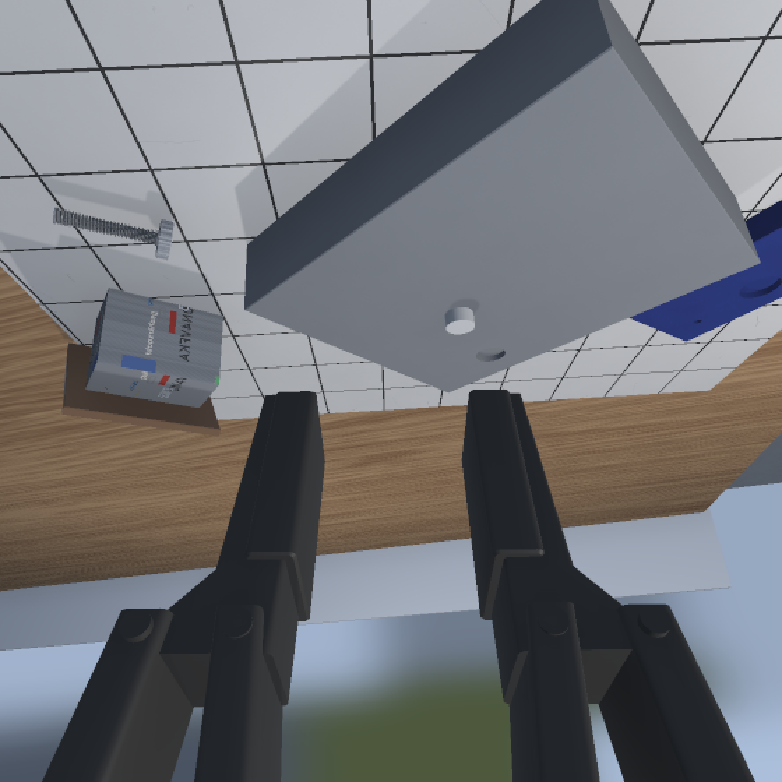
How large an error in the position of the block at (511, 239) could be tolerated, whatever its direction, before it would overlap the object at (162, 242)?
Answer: About 3.8 centimetres.
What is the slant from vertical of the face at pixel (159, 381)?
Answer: About 89°.
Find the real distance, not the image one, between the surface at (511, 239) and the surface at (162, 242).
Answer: About 16.7 centimetres.
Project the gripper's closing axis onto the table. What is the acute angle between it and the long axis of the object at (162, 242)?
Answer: About 26°.
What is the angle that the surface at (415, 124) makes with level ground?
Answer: About 90°.
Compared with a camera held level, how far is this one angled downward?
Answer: About 24°.
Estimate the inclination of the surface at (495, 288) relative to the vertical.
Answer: About 90°.
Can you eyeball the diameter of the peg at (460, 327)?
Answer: About 1.5 centimetres.
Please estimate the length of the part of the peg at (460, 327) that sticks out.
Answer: About 0.8 centimetres.
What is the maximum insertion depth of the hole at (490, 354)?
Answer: About 0.4 centimetres.
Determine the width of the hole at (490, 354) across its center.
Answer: About 1.8 centimetres.
